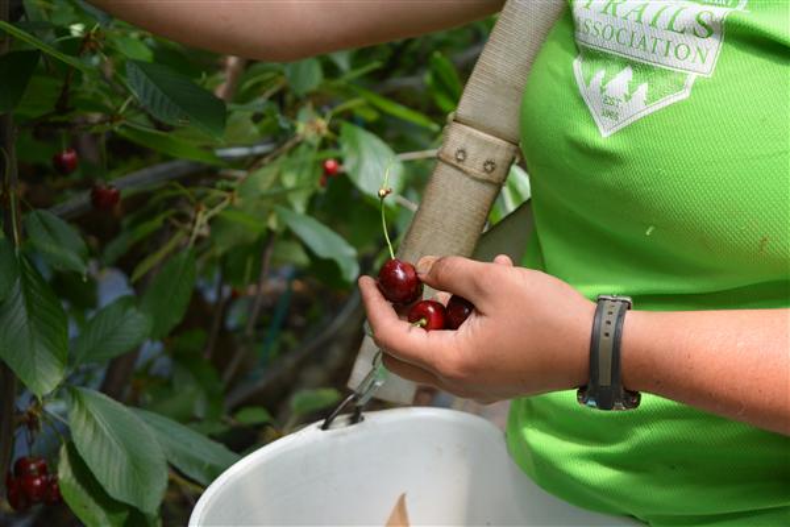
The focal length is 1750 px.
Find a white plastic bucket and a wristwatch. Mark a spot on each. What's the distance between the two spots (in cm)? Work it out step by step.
White plastic bucket: at (383, 472), depth ≈ 118.7 cm
Wristwatch: at (607, 359), depth ≈ 94.7 cm
Gap in the image plane ≈ 15.2 cm
Depth gap = 118.7 − 94.7 = 24.0 cm
Straight-line distance = √(gap in the image plane² + depth gap²) = √(15.2² + 24.0²) = 28.4 cm
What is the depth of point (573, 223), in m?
1.08
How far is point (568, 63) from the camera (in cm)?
107.0
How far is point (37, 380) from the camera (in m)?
1.19
